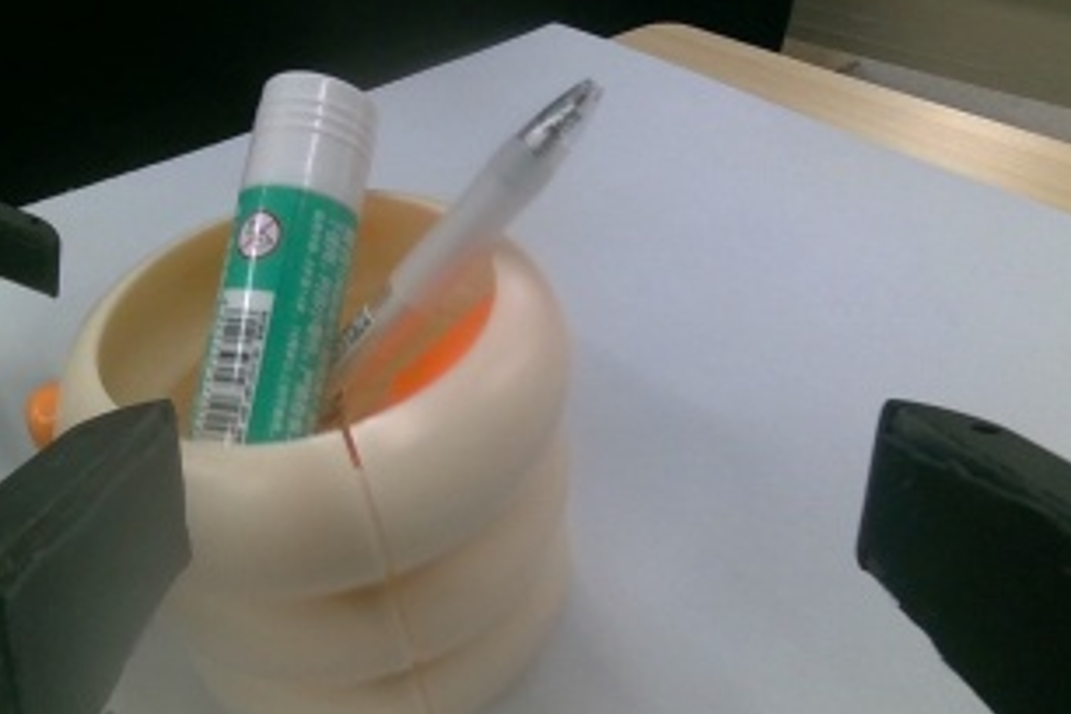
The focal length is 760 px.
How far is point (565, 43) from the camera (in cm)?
49.7
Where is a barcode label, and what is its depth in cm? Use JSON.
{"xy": [236, 348], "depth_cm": 14.5}
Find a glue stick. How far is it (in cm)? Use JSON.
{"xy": [288, 264], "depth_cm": 14.8}
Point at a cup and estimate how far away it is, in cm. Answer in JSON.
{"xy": [365, 600], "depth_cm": 14.0}
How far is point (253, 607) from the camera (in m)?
0.139
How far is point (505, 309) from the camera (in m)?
0.142
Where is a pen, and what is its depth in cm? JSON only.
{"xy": [519, 169], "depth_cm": 14.2}
